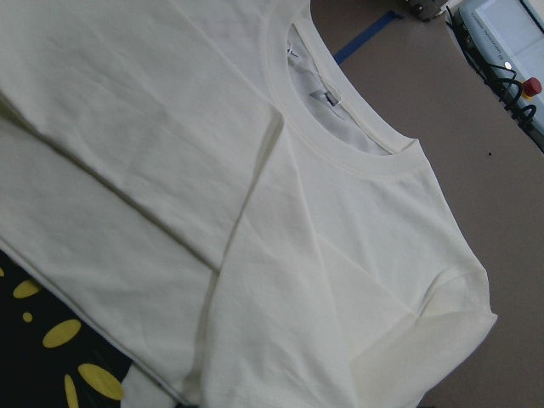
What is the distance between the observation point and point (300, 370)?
0.26 meters

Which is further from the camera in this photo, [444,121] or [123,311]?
[444,121]

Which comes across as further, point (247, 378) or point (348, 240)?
point (348, 240)

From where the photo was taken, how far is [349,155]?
0.34 m

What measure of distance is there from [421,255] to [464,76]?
0.24 meters

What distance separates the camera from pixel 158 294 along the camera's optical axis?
9.41 inches

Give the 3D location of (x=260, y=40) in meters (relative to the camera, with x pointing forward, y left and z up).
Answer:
(0.331, 0.011, 0.137)

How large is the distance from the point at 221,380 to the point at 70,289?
0.339ft

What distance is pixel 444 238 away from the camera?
0.36 metres

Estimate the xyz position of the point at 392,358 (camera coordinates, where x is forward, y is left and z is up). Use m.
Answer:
(0.286, -0.087, -0.113)

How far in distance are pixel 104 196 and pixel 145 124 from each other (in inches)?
2.26

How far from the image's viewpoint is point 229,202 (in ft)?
0.91

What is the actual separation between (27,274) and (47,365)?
0.05m

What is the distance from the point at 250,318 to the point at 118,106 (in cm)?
16.5

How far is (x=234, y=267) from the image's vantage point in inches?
10.42

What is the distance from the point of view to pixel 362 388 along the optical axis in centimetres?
27.3

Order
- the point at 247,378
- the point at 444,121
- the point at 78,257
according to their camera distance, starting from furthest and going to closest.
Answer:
the point at 444,121 → the point at 247,378 → the point at 78,257

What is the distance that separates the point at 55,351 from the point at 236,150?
170 mm

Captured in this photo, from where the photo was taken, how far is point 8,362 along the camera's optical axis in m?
0.20

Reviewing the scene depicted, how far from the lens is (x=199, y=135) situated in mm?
281

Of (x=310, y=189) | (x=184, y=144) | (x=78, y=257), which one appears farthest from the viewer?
(x=310, y=189)

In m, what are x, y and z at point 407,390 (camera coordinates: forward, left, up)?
(0.267, -0.091, -0.128)

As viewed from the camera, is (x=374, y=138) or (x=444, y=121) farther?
(x=444, y=121)
